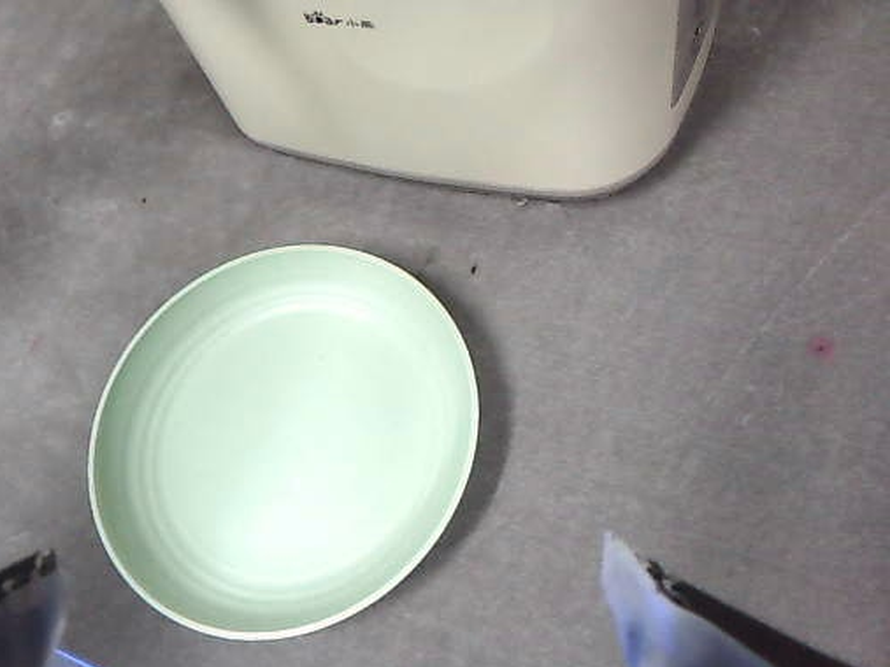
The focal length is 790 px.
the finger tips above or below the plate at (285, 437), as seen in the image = below
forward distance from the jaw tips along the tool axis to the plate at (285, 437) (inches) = 9.7
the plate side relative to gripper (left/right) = left
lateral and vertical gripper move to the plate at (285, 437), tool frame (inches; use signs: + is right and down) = -1.1, 3.1
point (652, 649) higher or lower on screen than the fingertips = lower
